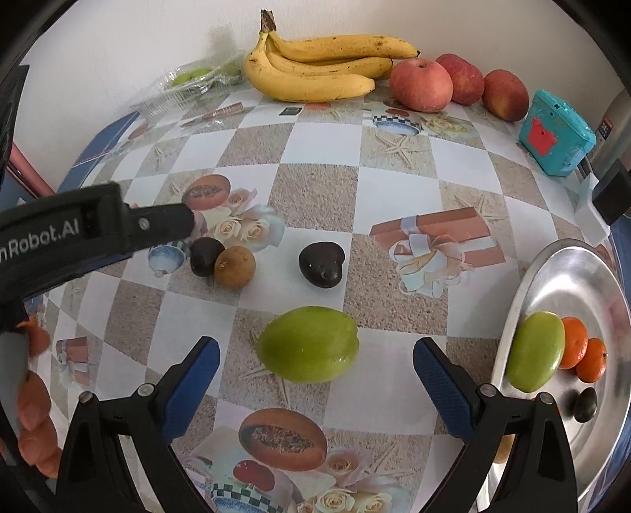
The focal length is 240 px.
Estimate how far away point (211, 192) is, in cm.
19.2
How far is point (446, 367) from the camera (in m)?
0.080
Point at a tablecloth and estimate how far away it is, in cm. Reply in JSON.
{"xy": [323, 197], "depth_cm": 17.2}
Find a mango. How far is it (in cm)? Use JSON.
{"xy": [308, 344], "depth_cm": 10.5}
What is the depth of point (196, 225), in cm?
18.1
